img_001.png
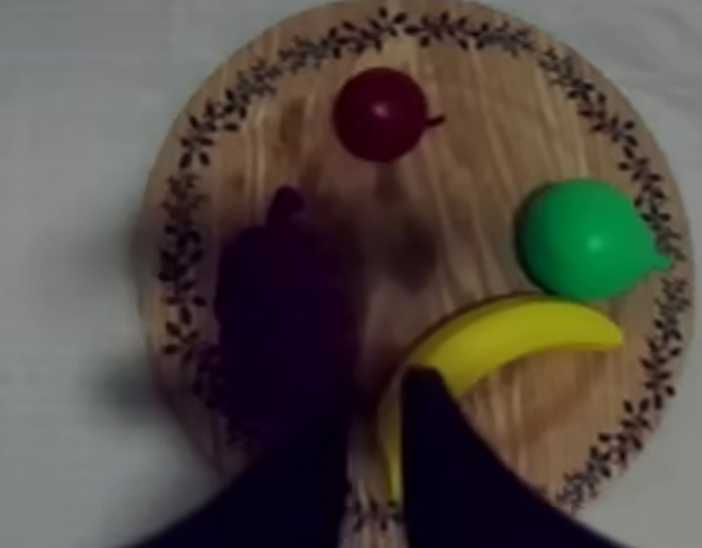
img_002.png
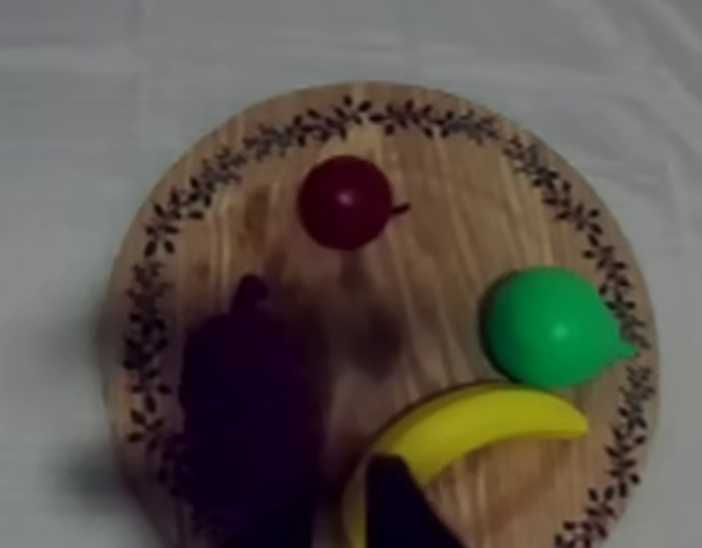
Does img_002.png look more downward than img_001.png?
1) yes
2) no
2

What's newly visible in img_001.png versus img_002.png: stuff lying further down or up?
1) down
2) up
1

